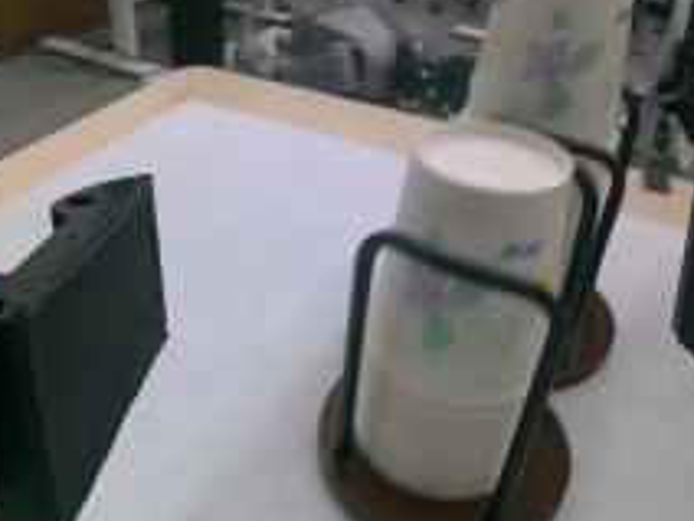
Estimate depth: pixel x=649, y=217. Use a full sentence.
From the viewpoint of this photo, pixel x=649, y=217 is 19.6 inches away.
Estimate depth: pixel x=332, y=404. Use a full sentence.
From the viewpoint of this photo, pixel x=332, y=404 is 12.4 inches away.
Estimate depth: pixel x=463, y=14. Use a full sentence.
From the viewpoint of this photo, pixel x=463, y=14 is 114.5 inches away.
